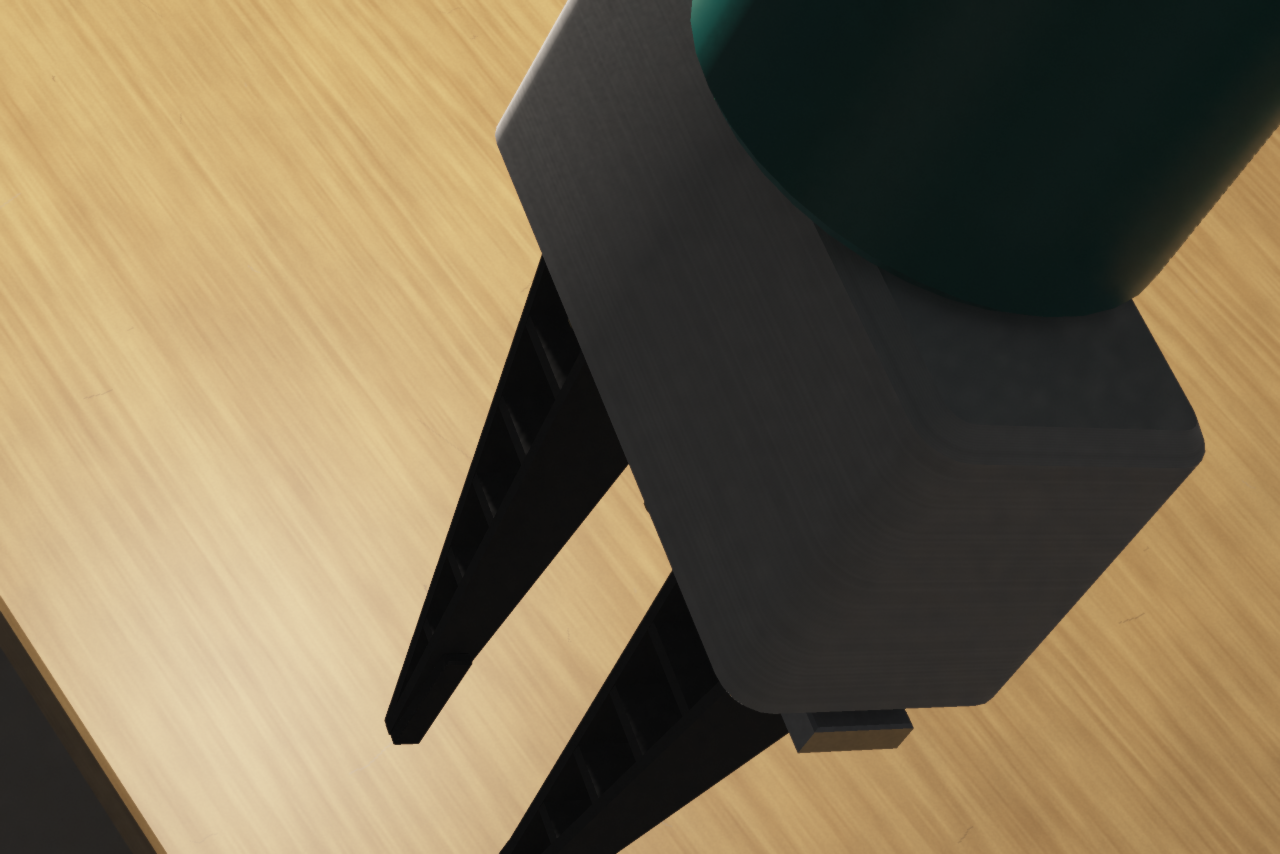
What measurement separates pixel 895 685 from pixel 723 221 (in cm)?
6.6

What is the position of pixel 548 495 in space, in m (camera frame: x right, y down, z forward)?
(-0.015, 0.011, 0.463)

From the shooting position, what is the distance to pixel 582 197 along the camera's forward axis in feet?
1.36

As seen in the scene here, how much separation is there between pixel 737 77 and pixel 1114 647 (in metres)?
0.55

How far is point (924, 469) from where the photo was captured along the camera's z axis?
0.35 metres

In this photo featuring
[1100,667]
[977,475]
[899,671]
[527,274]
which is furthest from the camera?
[527,274]

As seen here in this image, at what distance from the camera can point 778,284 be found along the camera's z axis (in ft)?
1.22

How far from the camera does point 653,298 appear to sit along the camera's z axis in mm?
398

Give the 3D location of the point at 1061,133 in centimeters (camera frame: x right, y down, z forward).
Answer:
(5.0, -3.4, 34.0)

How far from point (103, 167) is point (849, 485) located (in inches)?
24.61

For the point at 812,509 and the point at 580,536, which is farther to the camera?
the point at 580,536

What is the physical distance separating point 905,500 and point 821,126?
47mm

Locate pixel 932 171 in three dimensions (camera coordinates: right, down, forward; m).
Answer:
(0.035, -0.031, 0.346)

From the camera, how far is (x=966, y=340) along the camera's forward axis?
1.176ft

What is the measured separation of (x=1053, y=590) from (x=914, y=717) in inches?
19.12

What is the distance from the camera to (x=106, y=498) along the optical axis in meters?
0.87

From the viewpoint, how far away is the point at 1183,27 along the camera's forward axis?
328mm

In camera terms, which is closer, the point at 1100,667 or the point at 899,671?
the point at 899,671

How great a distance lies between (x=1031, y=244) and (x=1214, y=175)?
2.4 centimetres

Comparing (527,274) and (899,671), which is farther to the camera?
(527,274)

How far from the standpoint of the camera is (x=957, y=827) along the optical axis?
2.765 feet

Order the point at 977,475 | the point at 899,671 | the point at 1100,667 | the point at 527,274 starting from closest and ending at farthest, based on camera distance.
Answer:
1. the point at 977,475
2. the point at 899,671
3. the point at 1100,667
4. the point at 527,274

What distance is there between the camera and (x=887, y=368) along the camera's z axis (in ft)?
1.16
